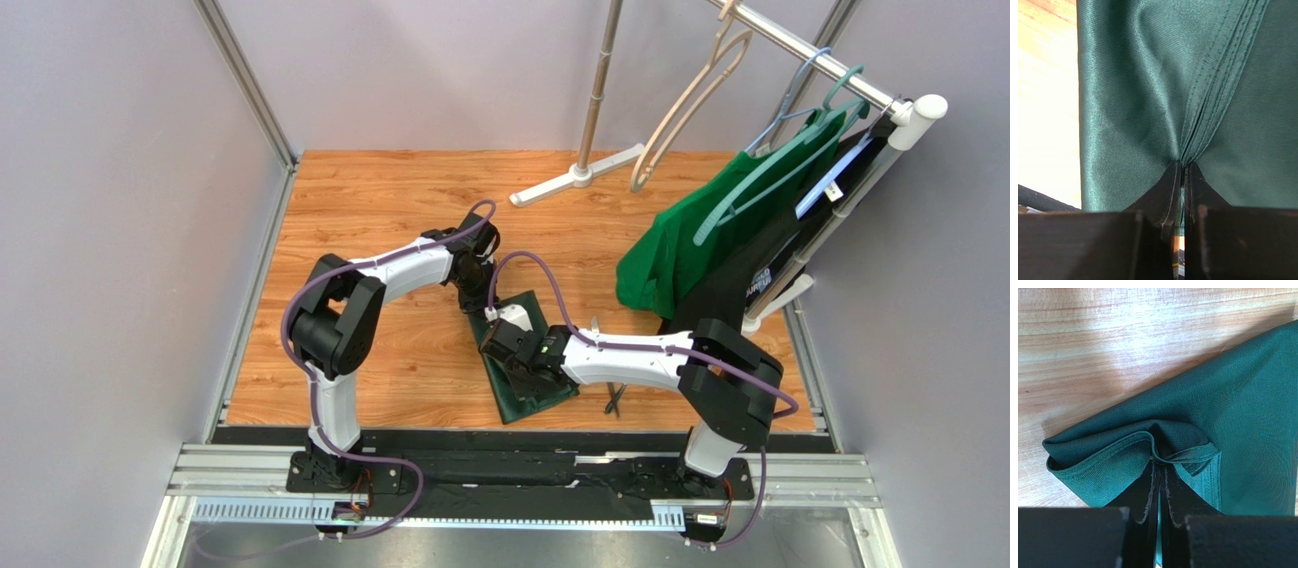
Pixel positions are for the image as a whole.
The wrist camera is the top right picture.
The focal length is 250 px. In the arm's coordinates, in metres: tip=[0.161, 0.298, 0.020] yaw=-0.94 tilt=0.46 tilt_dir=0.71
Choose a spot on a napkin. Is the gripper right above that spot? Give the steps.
Napkin: pixel (1264, 87)
Going straight down, the gripper lands at: (1181, 167)
Offset right in the image ≈ 0.043 m
Offset up in the image ≈ 0.048 m
Image right, in the arm's axes = (cos(yaw), sin(yaw)) = (cos(-0.94), sin(-0.94)) = (0.590, -0.808)
Image up, in the arm's axes = (-sin(yaw), cos(yaw)) = (0.808, 0.590)
Move = offset right × image right + offset up × image up = 0.043 × (0.590, -0.808) + 0.048 × (0.808, 0.590) = (0.064, -0.006) m
Target = tip + move = (0.161, 0.298) + (0.064, -0.006) = (0.225, 0.292) m
Distance to move = √(0.064² + (-0.006)²) = 0.064 m
Lined up (within 0.02 m)? 0.064 ≥ 0.02, so no
